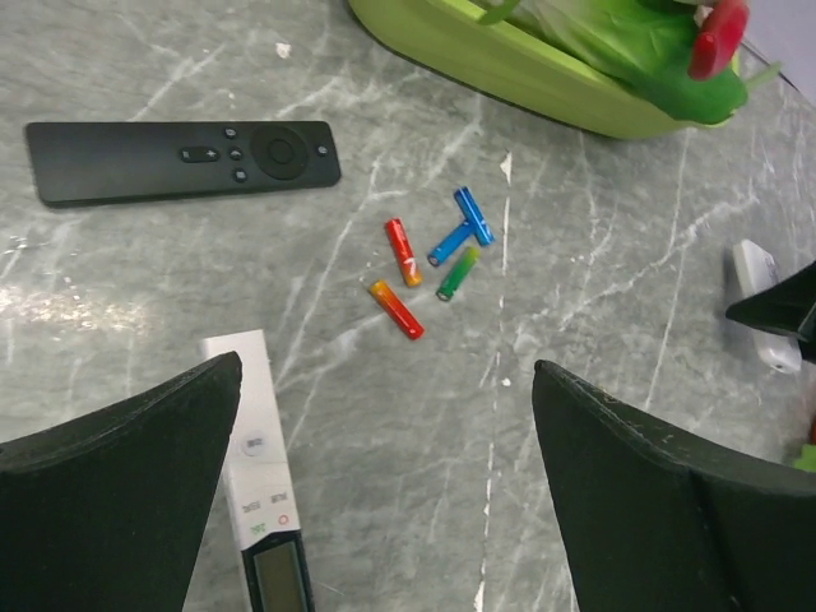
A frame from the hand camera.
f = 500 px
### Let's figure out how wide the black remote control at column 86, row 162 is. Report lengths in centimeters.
Probably around 3.9 centimeters.

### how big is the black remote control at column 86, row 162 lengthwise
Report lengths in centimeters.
I make the black remote control at column 86, row 162 about 14.9 centimeters.

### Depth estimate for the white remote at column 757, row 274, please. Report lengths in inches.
I'd estimate 19.2 inches.

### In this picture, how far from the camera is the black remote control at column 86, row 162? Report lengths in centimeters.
Estimated at 23.3 centimeters.

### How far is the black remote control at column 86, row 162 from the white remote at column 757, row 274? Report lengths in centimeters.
Somewhere around 56.1 centimeters.

